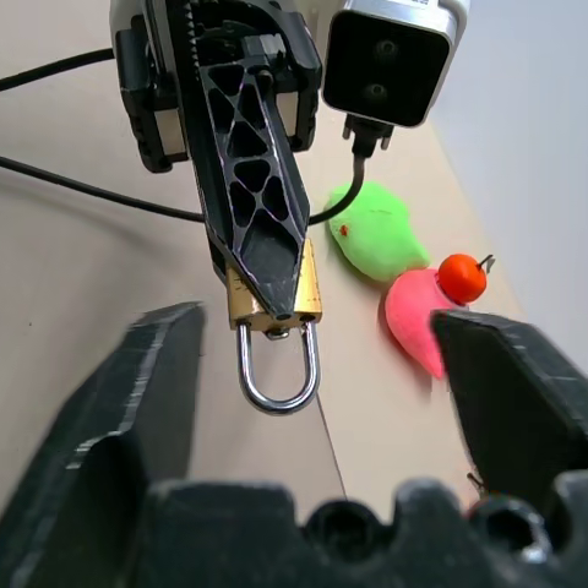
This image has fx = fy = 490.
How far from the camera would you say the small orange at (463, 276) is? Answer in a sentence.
From the lens, the small orange at (463, 276) is about 38.7 cm away.
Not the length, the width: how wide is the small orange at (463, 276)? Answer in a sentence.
The span of the small orange at (463, 276) from edge to edge is 4.2 cm.
